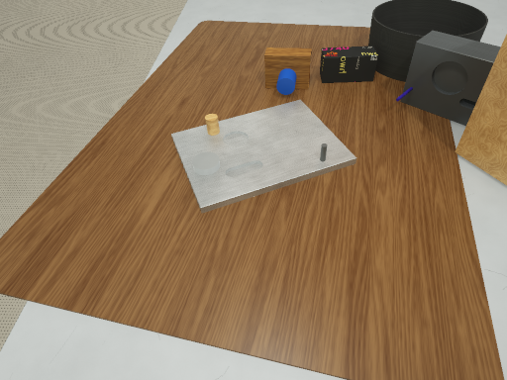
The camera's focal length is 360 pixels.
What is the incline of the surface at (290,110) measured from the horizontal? about 0°
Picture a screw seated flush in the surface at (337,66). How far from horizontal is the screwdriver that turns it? about 0°
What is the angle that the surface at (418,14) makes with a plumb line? about 3°
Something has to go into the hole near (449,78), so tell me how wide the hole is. about 4.1 cm
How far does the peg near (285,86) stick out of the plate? about 2.7 cm
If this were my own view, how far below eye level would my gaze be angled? about 45°
